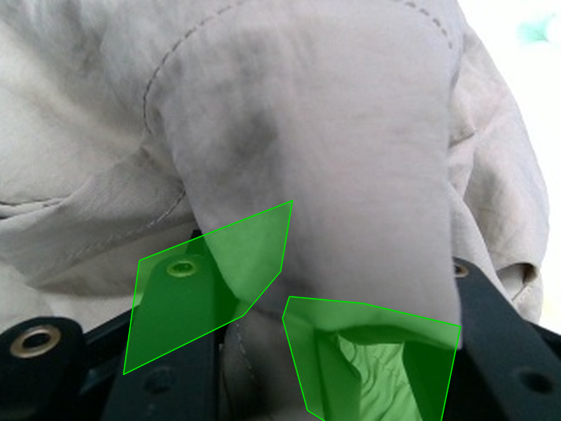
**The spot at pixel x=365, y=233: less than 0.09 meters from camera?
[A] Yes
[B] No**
[A]

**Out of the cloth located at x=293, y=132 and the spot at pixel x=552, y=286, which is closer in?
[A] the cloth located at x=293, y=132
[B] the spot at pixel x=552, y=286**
[A]

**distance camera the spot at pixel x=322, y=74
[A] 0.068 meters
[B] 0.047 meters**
[A]

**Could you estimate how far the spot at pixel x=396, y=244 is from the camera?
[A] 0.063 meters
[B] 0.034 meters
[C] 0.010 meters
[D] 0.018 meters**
[A]

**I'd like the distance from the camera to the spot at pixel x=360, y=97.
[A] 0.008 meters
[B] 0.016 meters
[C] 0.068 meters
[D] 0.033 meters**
[C]

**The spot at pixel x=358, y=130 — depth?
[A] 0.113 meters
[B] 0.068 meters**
[B]

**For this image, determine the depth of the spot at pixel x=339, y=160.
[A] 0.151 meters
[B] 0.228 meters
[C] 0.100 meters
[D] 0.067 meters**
[D]

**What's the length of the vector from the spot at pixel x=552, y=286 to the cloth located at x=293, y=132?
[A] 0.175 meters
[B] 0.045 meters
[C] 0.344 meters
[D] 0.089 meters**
[C]

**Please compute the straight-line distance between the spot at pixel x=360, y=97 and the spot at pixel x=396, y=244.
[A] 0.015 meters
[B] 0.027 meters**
[B]

